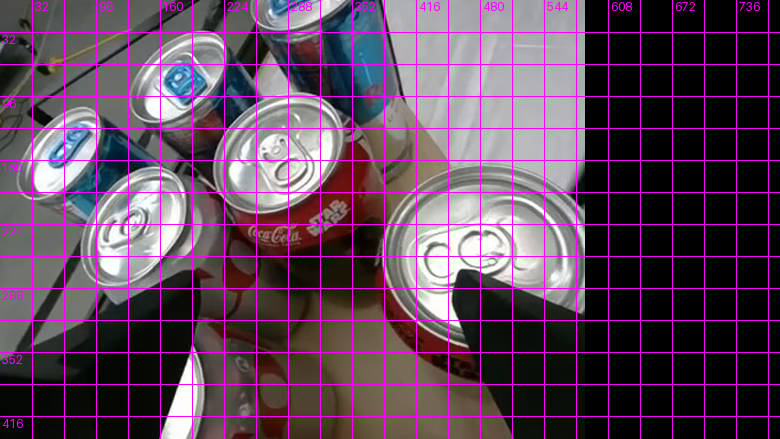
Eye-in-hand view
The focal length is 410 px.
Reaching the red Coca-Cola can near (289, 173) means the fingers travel 10 millimetres to the left, 20 millimetres up and 44 millimetres forward.
